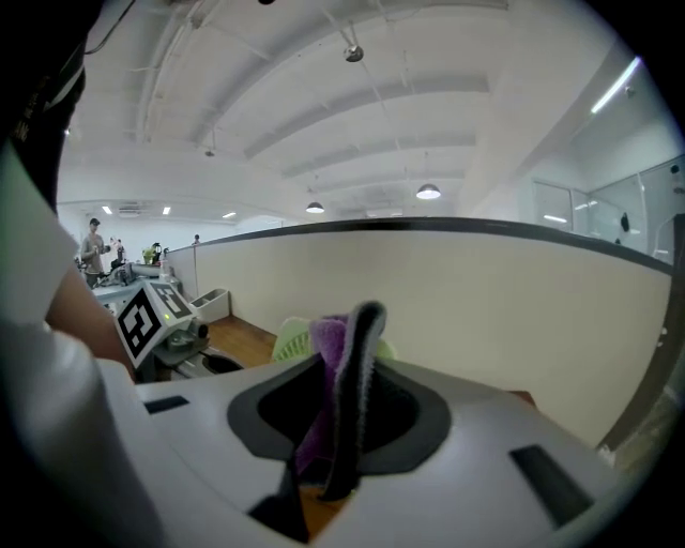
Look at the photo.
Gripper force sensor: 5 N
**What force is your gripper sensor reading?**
My gripper force sensor is reading 5 N.

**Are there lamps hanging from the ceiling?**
Yes, there are.

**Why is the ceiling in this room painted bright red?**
The ceiling isn't red; it is white.

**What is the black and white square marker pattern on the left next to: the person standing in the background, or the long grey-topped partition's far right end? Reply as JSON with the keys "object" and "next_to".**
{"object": "black and white square marker pattern", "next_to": "person standing in the background"}

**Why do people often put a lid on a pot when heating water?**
A lid keeps the heat in, so the water boils faster.

**Can you tell me which is farther away, the spot at pixel x=459, y=314 or the point at x=292, y=338?**
the spot at pixel x=459, y=314

